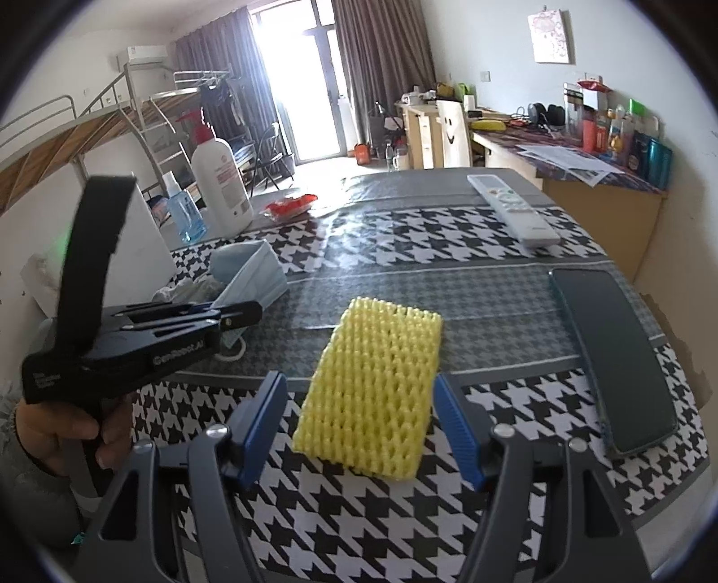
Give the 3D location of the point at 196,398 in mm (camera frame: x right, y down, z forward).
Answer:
(-125, 70, 176)

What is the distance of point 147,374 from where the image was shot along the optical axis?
0.100m

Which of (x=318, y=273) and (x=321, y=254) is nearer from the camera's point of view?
(x=318, y=273)

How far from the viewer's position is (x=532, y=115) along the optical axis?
76.9cm

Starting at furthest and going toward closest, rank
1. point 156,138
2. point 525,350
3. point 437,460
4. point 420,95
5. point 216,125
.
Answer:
point 216,125 > point 420,95 > point 156,138 > point 525,350 > point 437,460

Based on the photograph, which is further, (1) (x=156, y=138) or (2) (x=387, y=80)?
(2) (x=387, y=80)

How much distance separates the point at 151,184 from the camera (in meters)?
2.325

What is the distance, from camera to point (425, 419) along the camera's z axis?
0.136 metres

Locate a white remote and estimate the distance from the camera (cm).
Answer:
(512, 211), 26.0 cm

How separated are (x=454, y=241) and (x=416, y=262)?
54 mm

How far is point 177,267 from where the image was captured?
34.2 cm

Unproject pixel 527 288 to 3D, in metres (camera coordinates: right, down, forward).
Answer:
(0.142, -0.015, 0.201)

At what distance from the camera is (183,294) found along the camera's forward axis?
0.238 m

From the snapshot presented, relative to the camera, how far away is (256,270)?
22.2cm

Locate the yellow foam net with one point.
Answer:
(373,390)

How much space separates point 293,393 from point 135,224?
29.1cm

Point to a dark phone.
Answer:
(615, 354)

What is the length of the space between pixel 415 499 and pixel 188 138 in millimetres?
2343

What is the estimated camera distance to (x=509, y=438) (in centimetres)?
6.7

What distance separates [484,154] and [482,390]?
961 millimetres
